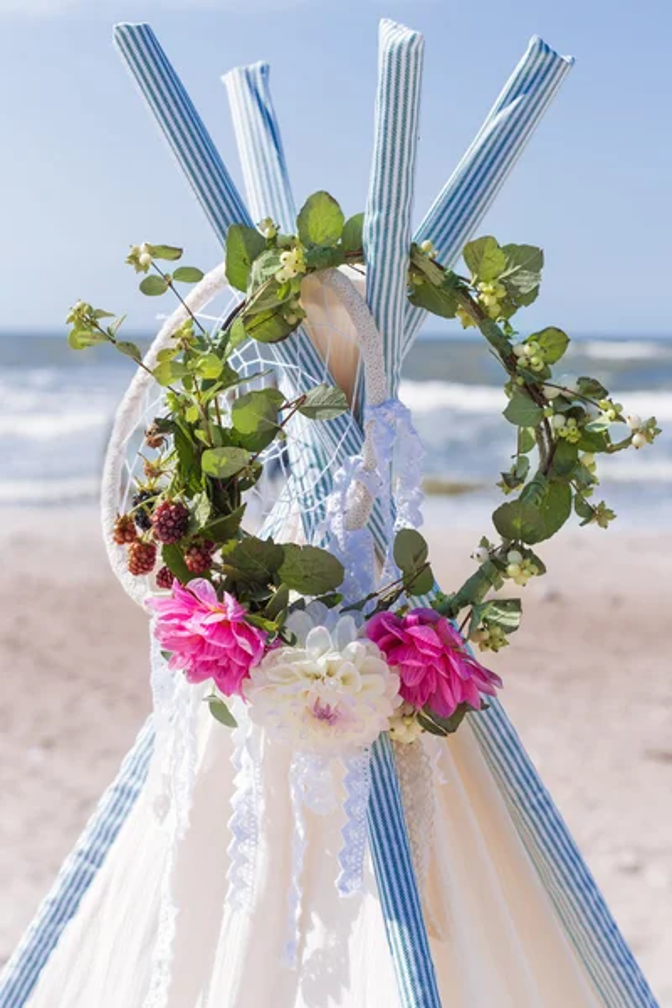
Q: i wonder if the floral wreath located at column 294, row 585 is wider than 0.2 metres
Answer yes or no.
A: Yes.
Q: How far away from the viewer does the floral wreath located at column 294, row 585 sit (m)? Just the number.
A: 1.3
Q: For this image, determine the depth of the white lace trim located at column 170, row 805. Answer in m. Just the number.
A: 1.4
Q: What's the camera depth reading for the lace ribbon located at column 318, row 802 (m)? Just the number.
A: 1.3
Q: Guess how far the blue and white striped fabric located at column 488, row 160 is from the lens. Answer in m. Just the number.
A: 1.4
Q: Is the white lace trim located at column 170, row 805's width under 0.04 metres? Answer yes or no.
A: Yes.
